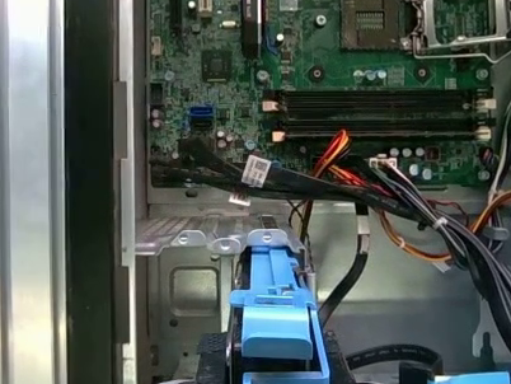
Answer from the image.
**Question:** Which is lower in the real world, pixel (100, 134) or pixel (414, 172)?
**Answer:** pixel (414, 172)

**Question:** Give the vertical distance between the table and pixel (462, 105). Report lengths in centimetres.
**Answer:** 2.1

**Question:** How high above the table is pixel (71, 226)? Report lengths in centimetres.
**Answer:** 17.3

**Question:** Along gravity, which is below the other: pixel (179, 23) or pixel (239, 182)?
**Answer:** pixel (179, 23)

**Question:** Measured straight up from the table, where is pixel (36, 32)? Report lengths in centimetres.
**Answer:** 0.0

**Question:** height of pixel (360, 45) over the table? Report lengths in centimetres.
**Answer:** 1.5

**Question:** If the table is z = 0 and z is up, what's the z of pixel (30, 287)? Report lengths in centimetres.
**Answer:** 0.0

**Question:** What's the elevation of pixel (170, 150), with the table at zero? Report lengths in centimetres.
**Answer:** 1.8

